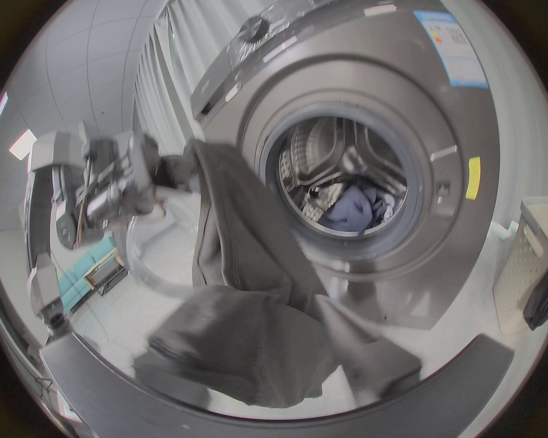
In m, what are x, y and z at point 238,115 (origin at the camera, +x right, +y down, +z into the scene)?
(-0.077, -0.219, 0.272)

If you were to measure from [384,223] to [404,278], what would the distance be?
132 millimetres

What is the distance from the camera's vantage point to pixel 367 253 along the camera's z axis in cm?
27.0

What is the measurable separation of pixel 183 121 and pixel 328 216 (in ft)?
4.692

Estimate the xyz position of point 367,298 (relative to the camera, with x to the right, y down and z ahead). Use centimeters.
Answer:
(25.1, 21.9, 33.0)

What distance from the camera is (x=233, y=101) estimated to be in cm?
25.5

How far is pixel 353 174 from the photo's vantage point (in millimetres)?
467

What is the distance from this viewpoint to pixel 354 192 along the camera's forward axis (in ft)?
1.428

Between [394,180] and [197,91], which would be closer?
[197,91]

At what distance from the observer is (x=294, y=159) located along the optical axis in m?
0.602

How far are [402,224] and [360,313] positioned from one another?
1.159 feet

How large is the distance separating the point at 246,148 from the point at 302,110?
168 mm

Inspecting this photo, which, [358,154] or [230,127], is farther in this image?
[358,154]

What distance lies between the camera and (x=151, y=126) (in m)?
1.417

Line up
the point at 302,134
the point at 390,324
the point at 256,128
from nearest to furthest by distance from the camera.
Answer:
the point at 256,128 < the point at 390,324 < the point at 302,134

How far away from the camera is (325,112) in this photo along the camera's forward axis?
0.602 feet

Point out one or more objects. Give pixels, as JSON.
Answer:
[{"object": "garment", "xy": [240, 240]}]

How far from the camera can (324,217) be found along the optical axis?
52.3 centimetres
